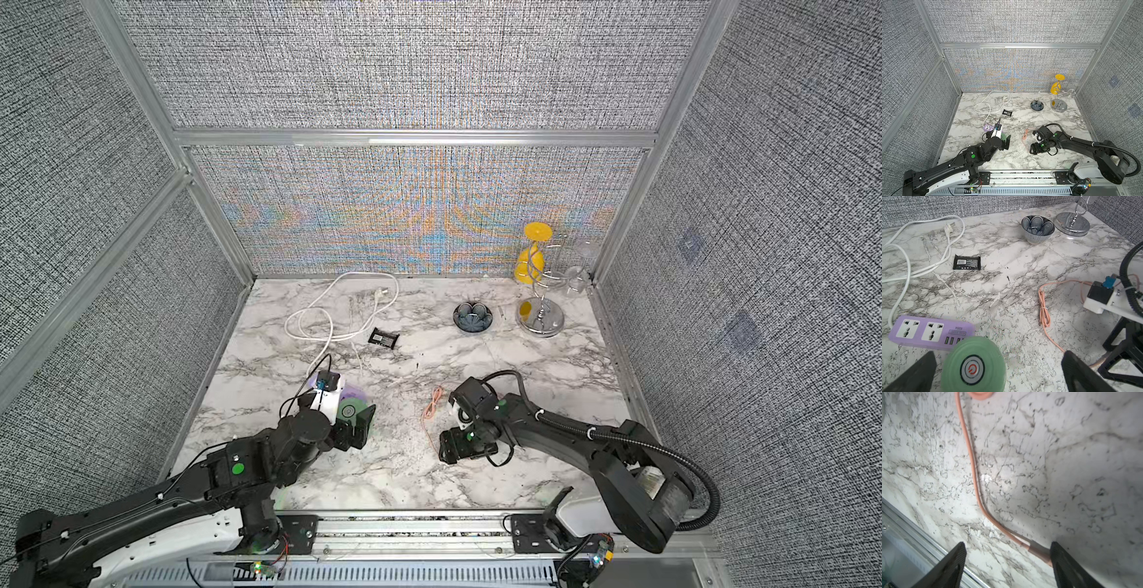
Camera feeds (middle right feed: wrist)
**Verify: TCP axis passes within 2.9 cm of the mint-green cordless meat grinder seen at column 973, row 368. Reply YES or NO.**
NO

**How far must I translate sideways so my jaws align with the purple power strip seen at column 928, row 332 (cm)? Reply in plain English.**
The side offset from the fingertips to the purple power strip seen at column 928, row 332 works out to 13.0 cm to the left.

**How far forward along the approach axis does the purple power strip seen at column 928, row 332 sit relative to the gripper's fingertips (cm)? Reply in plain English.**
Along the gripper's pointing direction, the purple power strip seen at column 928, row 332 lies ahead of the fingertips by 11.8 cm.

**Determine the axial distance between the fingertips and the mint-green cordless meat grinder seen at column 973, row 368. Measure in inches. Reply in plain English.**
Moving straight along its axis, the tool tip reaches the level of the mint-green cordless meat grinder seen at column 973, row 368 after 1.1 in.

